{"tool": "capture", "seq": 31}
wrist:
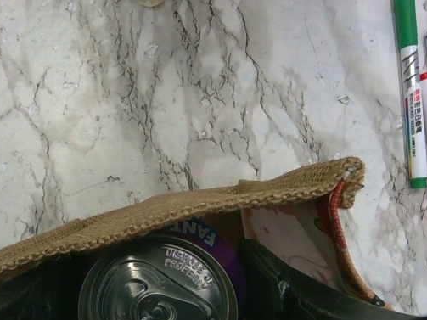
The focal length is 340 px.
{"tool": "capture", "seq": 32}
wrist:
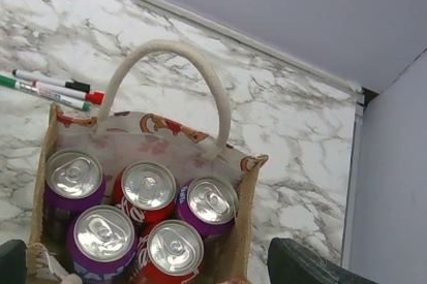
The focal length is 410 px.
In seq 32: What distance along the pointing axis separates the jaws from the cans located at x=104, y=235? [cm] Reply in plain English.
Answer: The fingertips would draw even with the cans located at x=104, y=235 after a forward move of 12.3cm.
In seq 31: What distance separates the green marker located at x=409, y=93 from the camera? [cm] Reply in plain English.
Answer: From the look of it, the green marker located at x=409, y=93 is 23.1cm from the camera.
